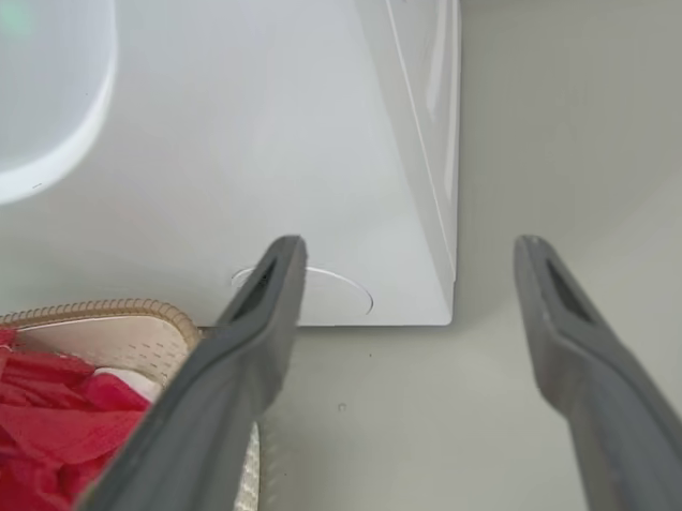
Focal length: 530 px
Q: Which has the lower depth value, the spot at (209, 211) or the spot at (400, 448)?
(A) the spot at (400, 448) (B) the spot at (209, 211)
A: B
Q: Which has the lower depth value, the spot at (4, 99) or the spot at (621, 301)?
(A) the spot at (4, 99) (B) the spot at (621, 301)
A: A
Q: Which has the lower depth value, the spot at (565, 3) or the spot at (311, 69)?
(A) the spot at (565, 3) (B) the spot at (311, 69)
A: B
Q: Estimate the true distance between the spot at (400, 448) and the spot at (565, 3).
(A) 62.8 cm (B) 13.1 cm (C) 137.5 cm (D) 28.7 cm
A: A
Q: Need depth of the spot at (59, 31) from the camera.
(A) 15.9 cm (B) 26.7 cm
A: B
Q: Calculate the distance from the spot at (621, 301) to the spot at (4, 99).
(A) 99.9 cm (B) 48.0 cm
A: B
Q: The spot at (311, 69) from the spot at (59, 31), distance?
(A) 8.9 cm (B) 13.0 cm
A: B
